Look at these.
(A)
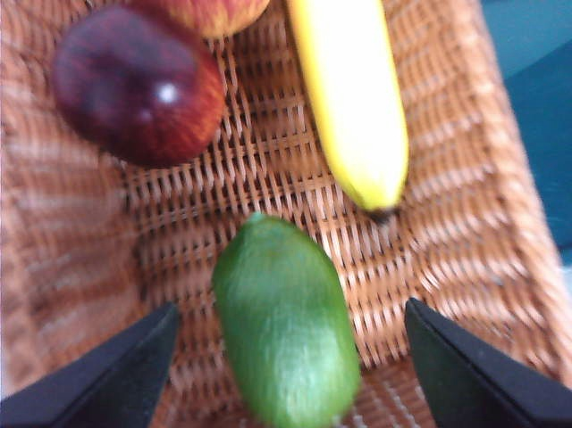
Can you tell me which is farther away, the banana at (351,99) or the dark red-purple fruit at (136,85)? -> the banana
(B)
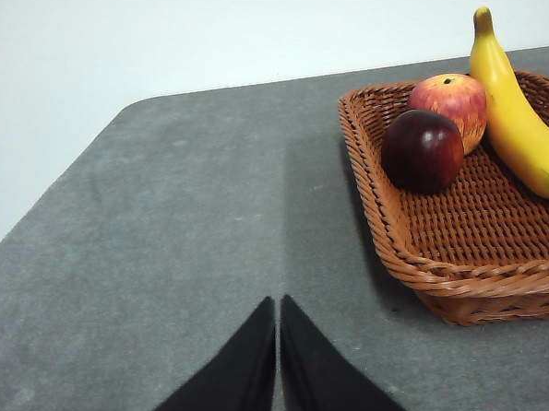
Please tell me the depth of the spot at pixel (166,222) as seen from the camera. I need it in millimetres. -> 390 millimeters
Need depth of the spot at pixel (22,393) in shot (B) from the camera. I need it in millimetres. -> 254 millimeters
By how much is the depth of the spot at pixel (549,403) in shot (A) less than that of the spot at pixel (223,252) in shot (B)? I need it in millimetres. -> 270 millimeters
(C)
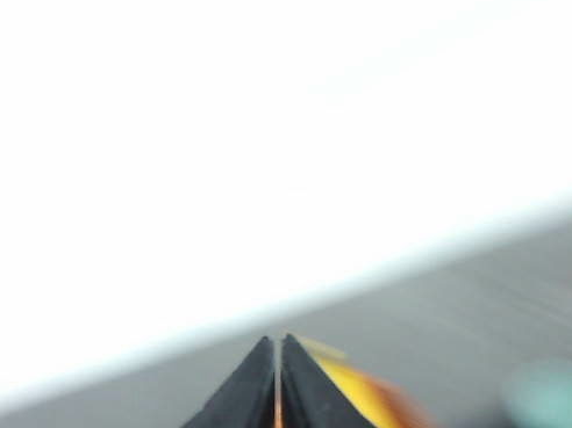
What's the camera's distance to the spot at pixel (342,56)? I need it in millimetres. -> 748 millimeters
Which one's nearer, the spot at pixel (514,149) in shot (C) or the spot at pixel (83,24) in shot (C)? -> the spot at pixel (83,24) in shot (C)
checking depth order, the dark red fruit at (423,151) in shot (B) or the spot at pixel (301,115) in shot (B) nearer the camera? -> the dark red fruit at (423,151) in shot (B)
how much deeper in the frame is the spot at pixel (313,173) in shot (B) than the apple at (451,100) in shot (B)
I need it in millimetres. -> 75 millimeters
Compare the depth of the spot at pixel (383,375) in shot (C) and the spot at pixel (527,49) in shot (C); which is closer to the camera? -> the spot at pixel (383,375) in shot (C)
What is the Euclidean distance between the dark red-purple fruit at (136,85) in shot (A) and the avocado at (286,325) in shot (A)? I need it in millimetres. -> 101 millimeters
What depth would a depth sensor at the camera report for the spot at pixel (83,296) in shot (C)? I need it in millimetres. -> 718 millimeters
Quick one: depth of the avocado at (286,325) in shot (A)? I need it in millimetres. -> 143 millimeters
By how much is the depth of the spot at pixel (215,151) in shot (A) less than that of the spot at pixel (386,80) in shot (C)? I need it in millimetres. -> 575 millimeters
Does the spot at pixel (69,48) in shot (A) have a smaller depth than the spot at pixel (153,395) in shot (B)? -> yes
